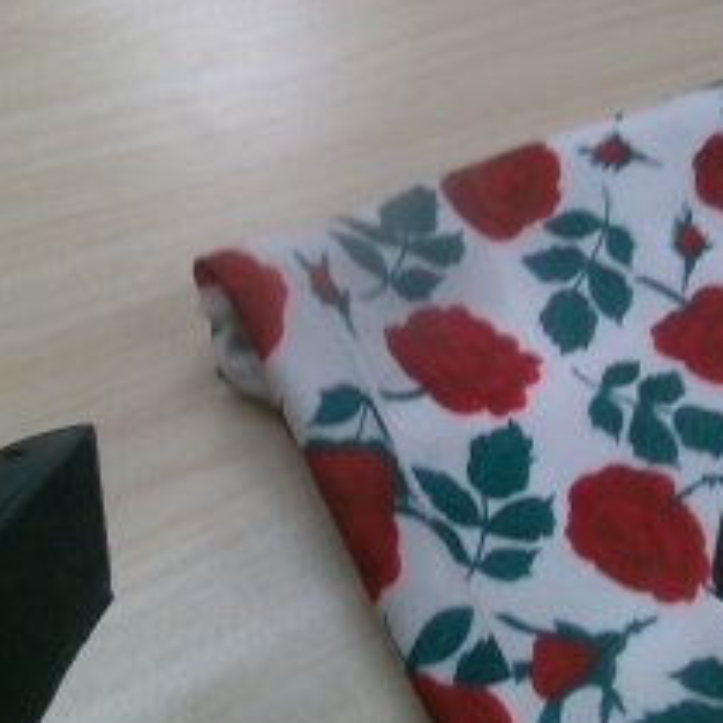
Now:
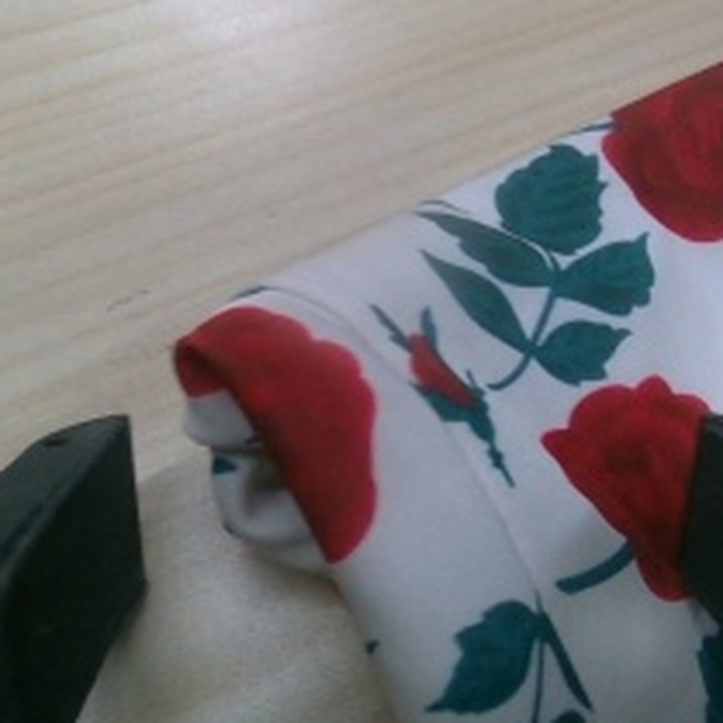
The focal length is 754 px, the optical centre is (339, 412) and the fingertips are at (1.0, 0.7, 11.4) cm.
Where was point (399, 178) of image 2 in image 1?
[331, 207]
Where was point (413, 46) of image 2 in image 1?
[346, 133]
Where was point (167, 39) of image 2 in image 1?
[192, 125]
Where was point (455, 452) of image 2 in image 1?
[330, 318]
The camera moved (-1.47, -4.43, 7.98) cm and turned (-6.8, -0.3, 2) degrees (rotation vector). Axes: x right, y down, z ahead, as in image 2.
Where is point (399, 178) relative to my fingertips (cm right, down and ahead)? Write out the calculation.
Same point in image 1: (331, 207)
Lens distortion: small
Corrected for the turn = (331, 207) rotated by (6.8, 0.3, -2) degrees = (326, 108)
Shift in x = 326 − 399 = -73 px
Pixels from centre = 326 − 339 = -13 px
Depth = (focal length × move right − pixels from centre × move ahead) ÷ shift = (754 × (-1.47) − (-13) × 7.98) ÷ (-73) = (-1108.38 − (-103.74)) ÷ (-73) = -1004.64 ÷ (-73) = 13.8 cm
Right of the camera = (x − centre x) × depth ÷ focal length = (399 − 339) × 13.8 ÷ 754 = 1.1 cm
Down from the camera = (y − centre y) × depth ÷ focal length = (178 − 412) × 13.8 ÷ 754 = -4.3 cm
From the fingertips = (right, down, depth) − fingertips = (1.1, -4.3, 13.8) − (1.0, 0.7, 11.4) = (0.1, -5.0, 2.4) cm
Is that point where the fingertips would close? no
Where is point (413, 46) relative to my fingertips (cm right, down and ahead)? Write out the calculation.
Same point in image 1: (346, 133)
Lens distortion: small
Corrected for the turn = (346, 133) rotated by (6.8, 0.3, -2) degrees = (339, 26)
Shift in x = 339 − 413 = -74 px
Pixels from centre = 339 − 339 = 0 px
Depth = (focal length × move right − pixels from centre × move ahead) ÷ shift = (754 × (-1.47) − 0 × 7.98) ÷ (-74) = (-1108.38 − 0) ÷ (-74) = -1108.38 ÷ (-74) = 15.0 cm
Right of the camera = (x − centre x) × depth ÷ focal length = (413 − 339) × 15.0 ÷ 754 = 1.5 cm
Down from the camera = (y − centre y) × depth ÷ focal length = (46 − 412) × 15.0 ÷ 754 = -7.3 cm
From the fingertips = (right, down, depth) − fingertips = (1.5, -7.3, 15.0) − (1.0, 0.7, 11.4) = (0.5, -8.0, 3.6) cm
Is that point where the fingertips would close? no
